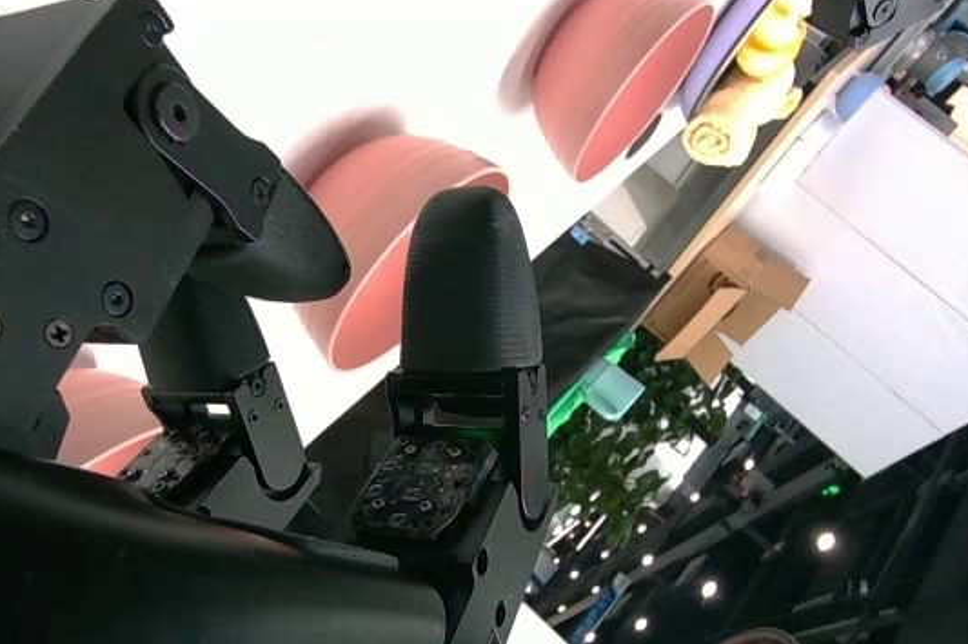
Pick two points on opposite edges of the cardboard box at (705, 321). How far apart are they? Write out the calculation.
Actual size ≈ 48.0 cm
Opposite edges: (666, 360), (773, 254)
Apparent size = √((773 − 666)² + (360 − 254)²) = 151 px
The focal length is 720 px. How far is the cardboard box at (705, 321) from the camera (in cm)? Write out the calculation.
Depth = focal length × actual size ÷ apparent size = 720 × 48.0 ÷ 151 = 228.9 cm
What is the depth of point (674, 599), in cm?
463.8
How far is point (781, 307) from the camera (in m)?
2.266
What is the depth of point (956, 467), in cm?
340.6
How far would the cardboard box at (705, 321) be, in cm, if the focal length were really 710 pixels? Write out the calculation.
Depth = focal length × actual size ÷ apparent size = 710 × 48.0 ÷ 151 = 225.7 cm
